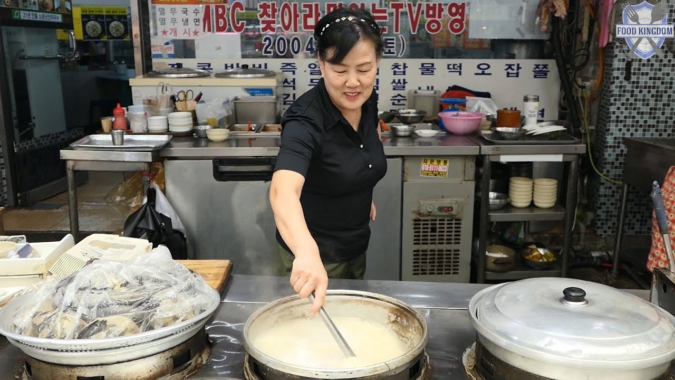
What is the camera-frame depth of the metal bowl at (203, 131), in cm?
397.3
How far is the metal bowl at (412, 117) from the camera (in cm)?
427.7
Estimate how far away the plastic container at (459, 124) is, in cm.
406.6
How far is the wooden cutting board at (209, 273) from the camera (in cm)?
192.6
